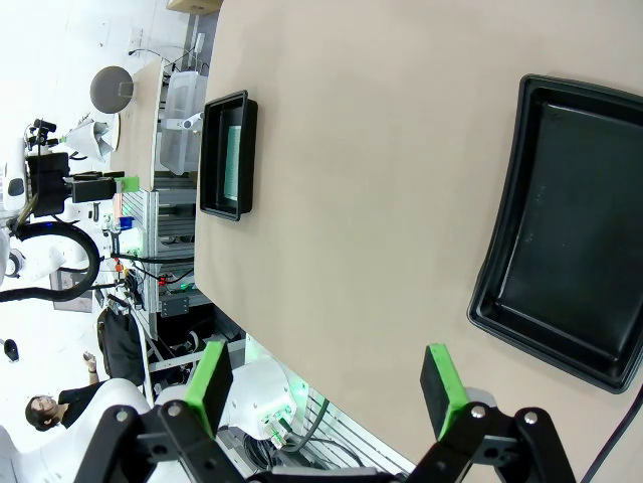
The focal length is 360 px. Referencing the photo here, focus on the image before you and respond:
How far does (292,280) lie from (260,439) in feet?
1.537

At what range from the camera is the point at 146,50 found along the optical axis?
2.514 metres

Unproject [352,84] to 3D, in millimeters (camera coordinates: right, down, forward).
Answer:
(34, -182, 362)

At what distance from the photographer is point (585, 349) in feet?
0.676

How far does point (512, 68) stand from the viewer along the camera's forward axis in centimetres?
23.3

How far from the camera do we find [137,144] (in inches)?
60.33

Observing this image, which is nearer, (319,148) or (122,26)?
(319,148)

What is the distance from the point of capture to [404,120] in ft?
1.047

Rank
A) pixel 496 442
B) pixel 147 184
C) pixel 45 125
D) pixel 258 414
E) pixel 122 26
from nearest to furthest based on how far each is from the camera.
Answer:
pixel 496 442
pixel 45 125
pixel 258 414
pixel 147 184
pixel 122 26

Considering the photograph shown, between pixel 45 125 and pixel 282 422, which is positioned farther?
pixel 282 422

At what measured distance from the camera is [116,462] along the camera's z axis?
0.233 ft

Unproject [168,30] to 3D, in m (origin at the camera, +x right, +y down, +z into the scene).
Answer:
(-1.361, -1.962, 2.573)

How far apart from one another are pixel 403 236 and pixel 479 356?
132mm

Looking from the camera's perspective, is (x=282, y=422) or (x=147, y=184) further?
(x=147, y=184)

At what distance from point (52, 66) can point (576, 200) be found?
328.7cm

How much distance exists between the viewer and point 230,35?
551 mm

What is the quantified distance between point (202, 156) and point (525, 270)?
52.1 centimetres

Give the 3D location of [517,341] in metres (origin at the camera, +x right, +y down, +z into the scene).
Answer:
(0.141, 0.065, 0.226)

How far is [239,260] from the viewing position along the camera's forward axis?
1.881 ft

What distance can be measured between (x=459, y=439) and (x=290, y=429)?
70.6 centimetres

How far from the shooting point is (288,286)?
1.573 ft

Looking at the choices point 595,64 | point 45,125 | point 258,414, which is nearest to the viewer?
point 595,64

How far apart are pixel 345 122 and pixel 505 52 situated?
0.189 metres
